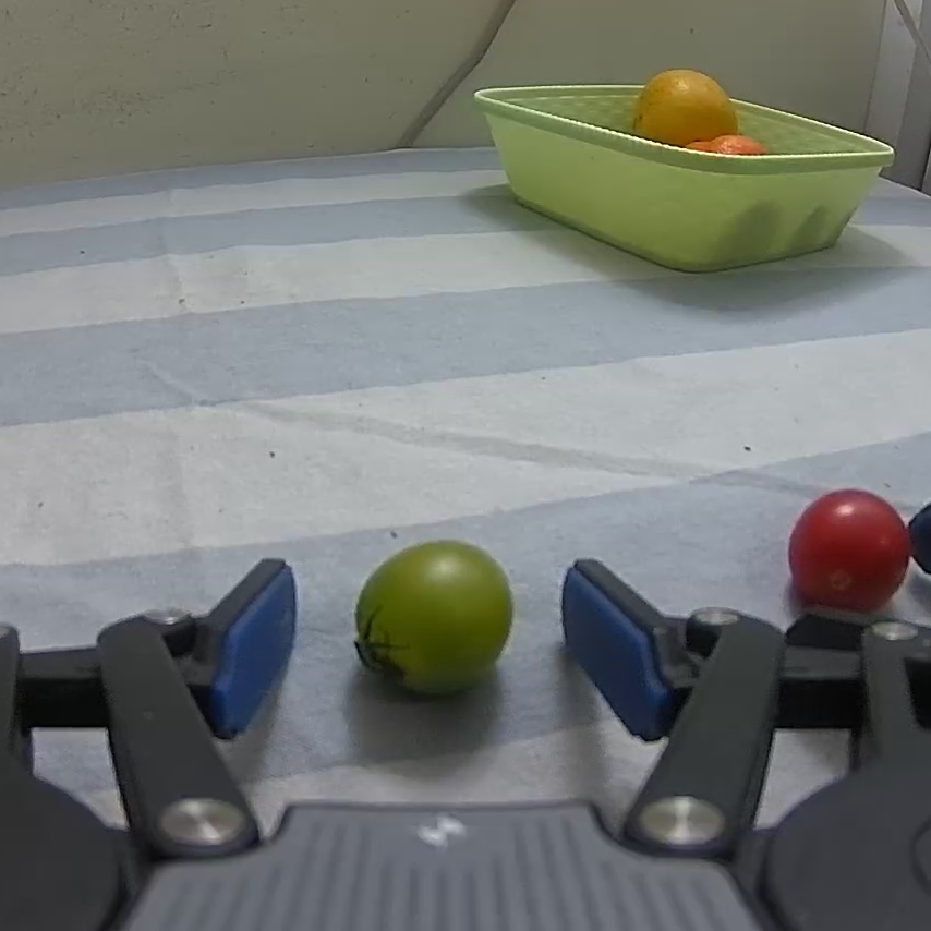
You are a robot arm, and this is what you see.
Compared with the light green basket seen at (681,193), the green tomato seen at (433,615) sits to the left in the photo.
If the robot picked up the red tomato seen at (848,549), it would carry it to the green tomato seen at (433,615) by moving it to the left in the frame.
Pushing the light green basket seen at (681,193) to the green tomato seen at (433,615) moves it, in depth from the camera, closer
